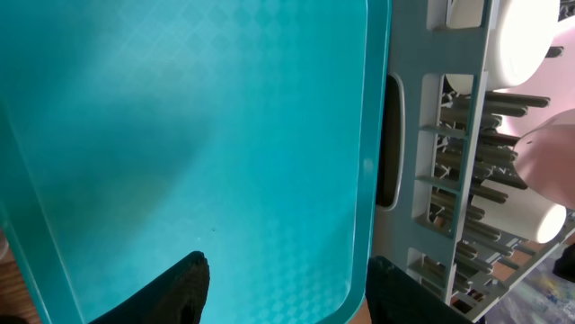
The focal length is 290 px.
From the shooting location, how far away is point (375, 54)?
0.278m

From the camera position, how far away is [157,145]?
0.206 metres

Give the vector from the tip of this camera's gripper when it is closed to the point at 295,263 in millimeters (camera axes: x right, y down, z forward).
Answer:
(8, 73, 218)

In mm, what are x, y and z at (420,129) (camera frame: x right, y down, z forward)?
(125, -32, 275)

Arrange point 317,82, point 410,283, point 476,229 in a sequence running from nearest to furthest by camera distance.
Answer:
1. point 410,283
2. point 317,82
3. point 476,229

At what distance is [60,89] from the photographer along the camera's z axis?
0.170m

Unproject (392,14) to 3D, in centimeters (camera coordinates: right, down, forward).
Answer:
(9.5, -13.5, 26.5)

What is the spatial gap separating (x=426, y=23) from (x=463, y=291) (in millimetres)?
346

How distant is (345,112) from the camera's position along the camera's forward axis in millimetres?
289

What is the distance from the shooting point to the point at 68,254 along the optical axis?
0.196 metres

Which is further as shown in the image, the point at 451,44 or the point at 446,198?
the point at 446,198

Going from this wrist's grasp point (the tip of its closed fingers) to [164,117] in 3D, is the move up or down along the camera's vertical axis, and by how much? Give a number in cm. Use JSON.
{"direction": "up", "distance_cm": 6.6}

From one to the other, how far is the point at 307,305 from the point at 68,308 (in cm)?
23.6

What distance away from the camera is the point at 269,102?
24.2 cm

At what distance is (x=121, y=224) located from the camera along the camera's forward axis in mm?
209

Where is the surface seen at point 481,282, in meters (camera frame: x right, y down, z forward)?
(0.277, 0.171, 0.415)

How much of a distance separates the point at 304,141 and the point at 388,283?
20.4 cm

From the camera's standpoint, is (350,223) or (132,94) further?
(350,223)

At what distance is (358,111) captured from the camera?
29.8 cm

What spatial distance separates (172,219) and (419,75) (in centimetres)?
24.4

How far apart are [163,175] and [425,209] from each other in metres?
0.255

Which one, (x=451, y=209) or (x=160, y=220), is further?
(x=451, y=209)

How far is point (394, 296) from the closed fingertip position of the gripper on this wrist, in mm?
36

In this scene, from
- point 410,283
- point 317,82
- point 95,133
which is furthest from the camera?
point 317,82

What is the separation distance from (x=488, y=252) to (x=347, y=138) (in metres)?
0.323

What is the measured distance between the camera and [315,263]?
1.084 feet

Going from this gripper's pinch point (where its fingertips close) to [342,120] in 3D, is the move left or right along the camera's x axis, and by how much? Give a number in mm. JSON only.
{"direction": "right", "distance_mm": 55}
